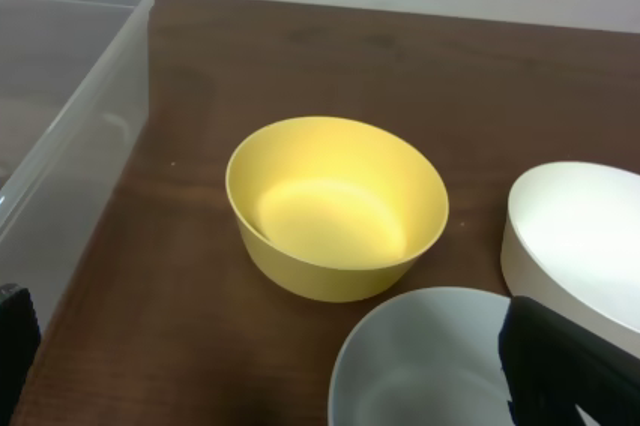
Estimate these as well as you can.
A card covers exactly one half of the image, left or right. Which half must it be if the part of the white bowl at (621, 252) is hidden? right
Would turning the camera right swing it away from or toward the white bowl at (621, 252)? toward
